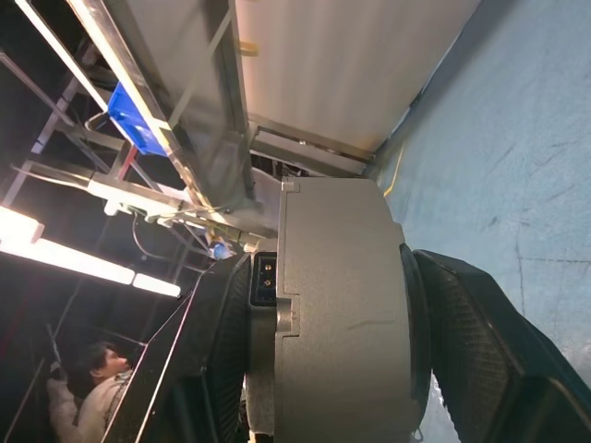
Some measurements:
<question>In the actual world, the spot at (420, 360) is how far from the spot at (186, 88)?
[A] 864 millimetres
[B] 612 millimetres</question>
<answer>B</answer>
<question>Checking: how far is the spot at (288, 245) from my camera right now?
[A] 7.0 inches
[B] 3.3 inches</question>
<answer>B</answer>
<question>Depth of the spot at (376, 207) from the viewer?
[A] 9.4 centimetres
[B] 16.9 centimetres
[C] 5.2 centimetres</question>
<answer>A</answer>
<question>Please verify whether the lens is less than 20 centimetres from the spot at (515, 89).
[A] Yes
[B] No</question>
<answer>B</answer>
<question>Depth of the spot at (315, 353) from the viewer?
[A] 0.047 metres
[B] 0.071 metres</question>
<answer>B</answer>
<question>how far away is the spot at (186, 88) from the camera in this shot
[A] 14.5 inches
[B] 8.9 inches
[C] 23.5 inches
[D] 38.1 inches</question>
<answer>C</answer>
